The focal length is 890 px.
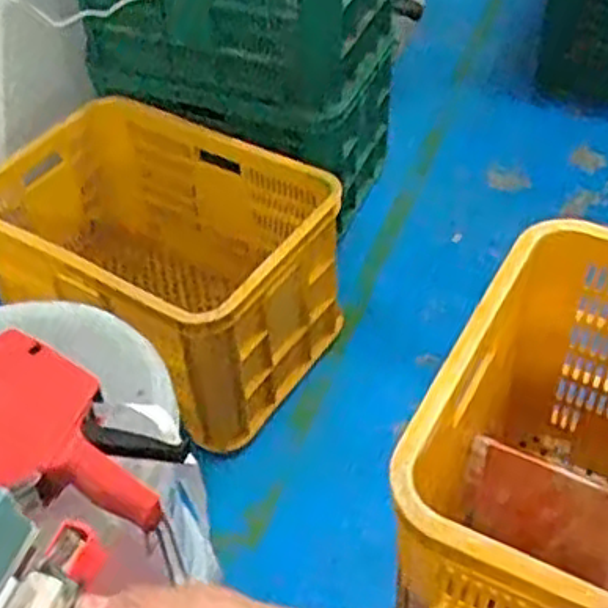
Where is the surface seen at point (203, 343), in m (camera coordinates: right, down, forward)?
(-0.134, 0.052, 1.193)

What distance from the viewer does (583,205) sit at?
73.36 inches

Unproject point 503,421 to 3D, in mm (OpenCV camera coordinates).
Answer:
(227, 134, 1030)

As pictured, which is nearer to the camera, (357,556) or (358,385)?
(357,556)

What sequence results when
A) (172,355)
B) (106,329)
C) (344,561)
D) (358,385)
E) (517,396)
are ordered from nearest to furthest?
1. (106,329)
2. (517,396)
3. (172,355)
4. (344,561)
5. (358,385)

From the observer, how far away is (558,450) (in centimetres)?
102.0

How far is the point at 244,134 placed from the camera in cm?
158.8

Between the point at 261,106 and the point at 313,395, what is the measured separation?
19.82 inches

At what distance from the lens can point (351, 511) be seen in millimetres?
1414

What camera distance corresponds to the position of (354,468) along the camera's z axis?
146.3cm

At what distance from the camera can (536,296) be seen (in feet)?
3.003

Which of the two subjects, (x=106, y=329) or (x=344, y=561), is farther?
(x=344, y=561)

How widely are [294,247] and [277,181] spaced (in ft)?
0.435

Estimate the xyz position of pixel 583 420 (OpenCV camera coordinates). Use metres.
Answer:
(0.307, 0.127, 0.994)

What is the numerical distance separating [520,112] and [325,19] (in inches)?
25.15

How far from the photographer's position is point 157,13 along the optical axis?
1.445m

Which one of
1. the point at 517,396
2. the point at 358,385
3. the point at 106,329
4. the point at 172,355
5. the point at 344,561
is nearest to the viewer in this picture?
the point at 106,329

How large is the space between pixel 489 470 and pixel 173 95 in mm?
972

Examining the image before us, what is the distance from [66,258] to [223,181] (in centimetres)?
34.3

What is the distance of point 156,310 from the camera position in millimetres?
1198

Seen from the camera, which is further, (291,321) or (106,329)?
(291,321)

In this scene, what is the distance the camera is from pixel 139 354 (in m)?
0.789

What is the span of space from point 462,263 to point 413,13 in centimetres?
86.2
